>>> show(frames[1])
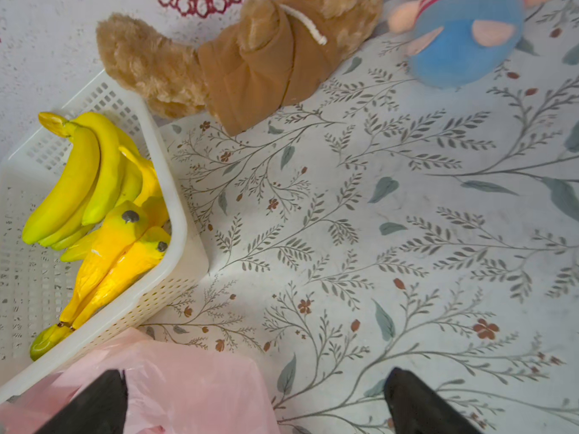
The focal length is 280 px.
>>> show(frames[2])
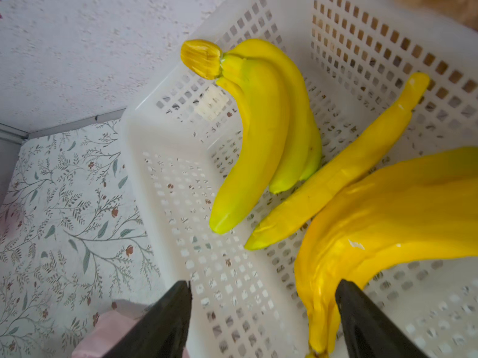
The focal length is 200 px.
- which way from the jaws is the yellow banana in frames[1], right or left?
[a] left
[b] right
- [a]
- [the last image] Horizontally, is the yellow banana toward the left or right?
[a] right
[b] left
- [a]
